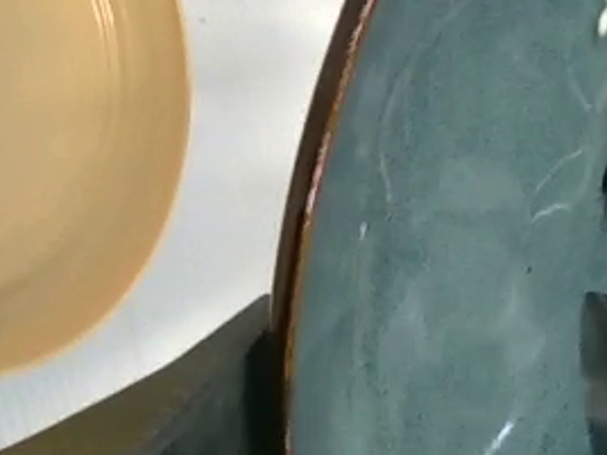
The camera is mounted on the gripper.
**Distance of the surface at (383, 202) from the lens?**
15.2 cm

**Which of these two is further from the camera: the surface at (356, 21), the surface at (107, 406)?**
the surface at (356, 21)

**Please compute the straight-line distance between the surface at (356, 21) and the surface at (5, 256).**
22.2 cm

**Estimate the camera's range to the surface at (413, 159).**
15.9 cm

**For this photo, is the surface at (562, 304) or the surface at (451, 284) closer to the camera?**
the surface at (451, 284)

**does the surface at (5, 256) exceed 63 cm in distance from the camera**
nope

